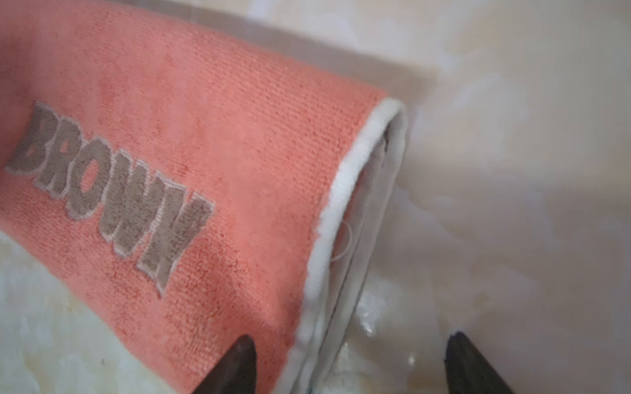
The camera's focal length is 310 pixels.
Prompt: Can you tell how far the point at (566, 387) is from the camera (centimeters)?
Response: 8.3 cm.

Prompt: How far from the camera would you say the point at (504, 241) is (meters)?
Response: 0.090 m.

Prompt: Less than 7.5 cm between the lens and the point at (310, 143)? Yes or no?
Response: No.

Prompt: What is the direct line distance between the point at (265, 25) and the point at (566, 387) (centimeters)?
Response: 16.0 cm.

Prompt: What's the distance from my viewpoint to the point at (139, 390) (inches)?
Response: 6.8 in.

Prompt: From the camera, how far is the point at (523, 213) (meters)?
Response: 0.087 m.

